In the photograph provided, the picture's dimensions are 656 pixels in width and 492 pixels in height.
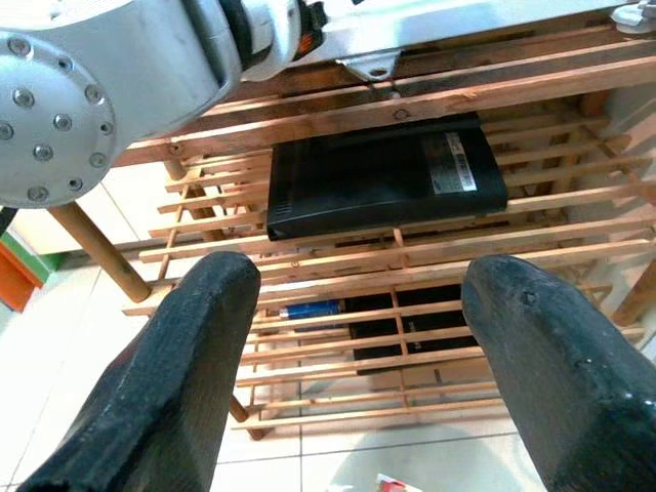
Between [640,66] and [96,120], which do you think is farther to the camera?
[640,66]

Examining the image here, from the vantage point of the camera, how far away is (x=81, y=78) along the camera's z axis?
0.461 feet

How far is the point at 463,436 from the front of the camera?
2.476 ft

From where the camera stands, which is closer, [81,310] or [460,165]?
[460,165]

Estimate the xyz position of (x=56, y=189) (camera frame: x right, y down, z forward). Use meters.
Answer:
(-0.101, -0.020, 0.154)

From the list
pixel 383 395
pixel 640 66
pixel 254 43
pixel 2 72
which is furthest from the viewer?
pixel 383 395

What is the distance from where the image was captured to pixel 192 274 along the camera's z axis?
81 millimetres

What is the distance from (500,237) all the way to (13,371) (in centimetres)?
111.1

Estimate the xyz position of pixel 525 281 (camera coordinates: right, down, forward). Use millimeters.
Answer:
(38, 8, 78)

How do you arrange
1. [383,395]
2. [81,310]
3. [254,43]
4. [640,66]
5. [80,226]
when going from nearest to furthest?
[254,43], [640,66], [80,226], [383,395], [81,310]

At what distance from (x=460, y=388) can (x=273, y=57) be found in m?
0.719

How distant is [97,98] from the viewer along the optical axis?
0.146 m

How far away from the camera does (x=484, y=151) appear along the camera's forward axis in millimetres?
459

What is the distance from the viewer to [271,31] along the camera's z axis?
0.203 m

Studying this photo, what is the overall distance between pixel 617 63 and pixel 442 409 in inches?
25.52

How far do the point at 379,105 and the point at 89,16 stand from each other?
0.194 meters

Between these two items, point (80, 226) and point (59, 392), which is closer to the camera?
point (80, 226)

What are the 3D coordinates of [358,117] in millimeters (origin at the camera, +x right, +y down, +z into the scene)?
(23, -88, 294)

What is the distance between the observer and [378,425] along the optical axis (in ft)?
2.603

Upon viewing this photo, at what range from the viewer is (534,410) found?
0.074m

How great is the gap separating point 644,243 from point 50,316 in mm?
1248

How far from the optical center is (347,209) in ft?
1.433

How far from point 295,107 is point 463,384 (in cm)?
65.1
